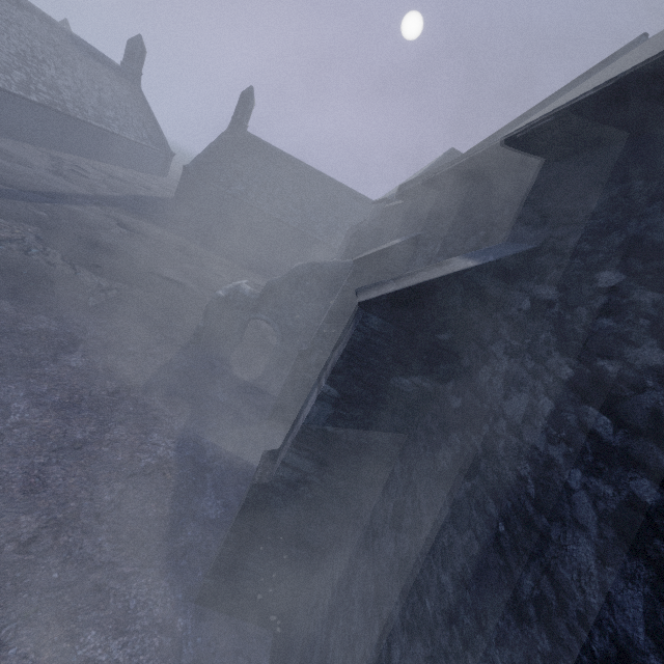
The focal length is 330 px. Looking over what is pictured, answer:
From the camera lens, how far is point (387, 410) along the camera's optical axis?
352 cm

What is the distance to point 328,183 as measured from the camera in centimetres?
3719

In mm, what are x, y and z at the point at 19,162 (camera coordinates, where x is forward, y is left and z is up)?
(19078, 17975, 9748)

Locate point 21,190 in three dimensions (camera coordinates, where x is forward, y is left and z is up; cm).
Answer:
(1534, 1436, 655)

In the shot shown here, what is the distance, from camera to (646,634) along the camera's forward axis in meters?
1.22

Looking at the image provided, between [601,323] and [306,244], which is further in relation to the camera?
[306,244]

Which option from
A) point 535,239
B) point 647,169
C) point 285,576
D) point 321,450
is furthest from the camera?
point 285,576

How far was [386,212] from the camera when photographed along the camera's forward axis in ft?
61.5

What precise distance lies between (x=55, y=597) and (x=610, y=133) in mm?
7402

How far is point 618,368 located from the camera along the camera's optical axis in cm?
177

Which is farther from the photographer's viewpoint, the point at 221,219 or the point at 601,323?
the point at 221,219

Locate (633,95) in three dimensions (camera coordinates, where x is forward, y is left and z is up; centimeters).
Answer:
(206, -187, 146)

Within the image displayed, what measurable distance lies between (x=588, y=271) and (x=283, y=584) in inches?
196

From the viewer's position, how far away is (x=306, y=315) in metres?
11.3

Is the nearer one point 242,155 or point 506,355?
point 506,355

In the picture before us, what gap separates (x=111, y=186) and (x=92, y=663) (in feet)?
95.0

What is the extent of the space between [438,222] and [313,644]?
6415 mm

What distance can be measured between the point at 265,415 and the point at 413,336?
6.71 m

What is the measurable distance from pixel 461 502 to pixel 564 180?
2.94 m

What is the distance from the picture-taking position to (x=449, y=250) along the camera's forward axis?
16.4ft

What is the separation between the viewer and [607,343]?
189 cm

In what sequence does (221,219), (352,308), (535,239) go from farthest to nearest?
(221,219) > (352,308) > (535,239)

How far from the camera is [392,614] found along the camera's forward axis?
8.38ft
